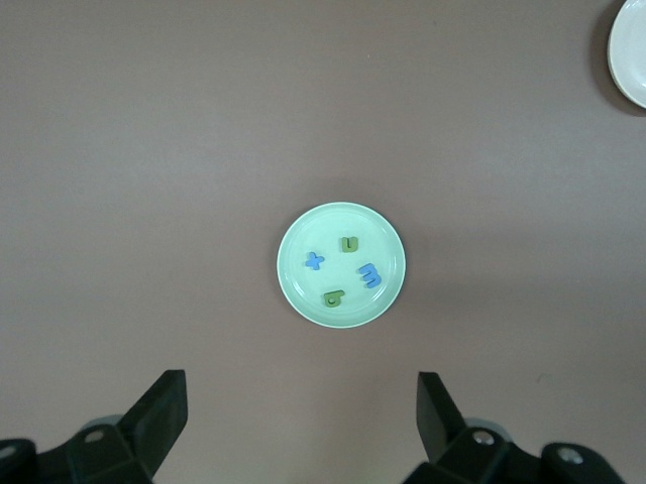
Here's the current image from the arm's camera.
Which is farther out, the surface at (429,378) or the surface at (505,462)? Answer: The surface at (429,378), I'd say.
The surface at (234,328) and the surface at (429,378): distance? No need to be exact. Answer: Straight line: 547 millimetres.
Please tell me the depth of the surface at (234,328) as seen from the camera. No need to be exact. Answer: Depth: 647 millimetres.
